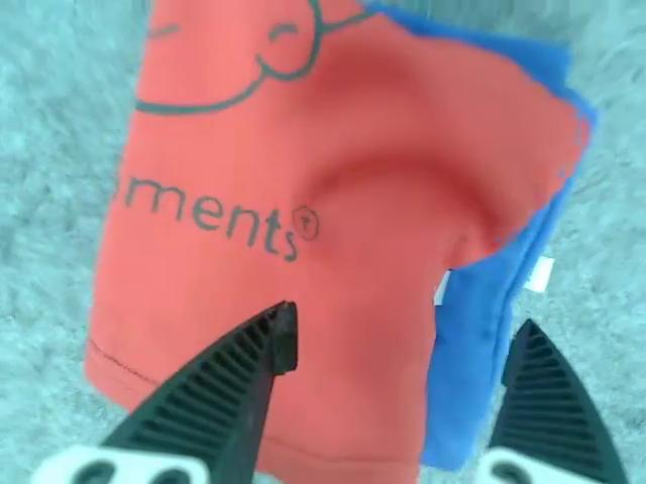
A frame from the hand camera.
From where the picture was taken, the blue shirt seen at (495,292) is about 6.8 in away.
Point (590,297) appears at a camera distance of 8.9 in.
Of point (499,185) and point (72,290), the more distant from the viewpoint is point (72,290).
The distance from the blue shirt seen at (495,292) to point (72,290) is 7.5 in.
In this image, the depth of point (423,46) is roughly 6.2 in.
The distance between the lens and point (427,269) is 6.4 in.
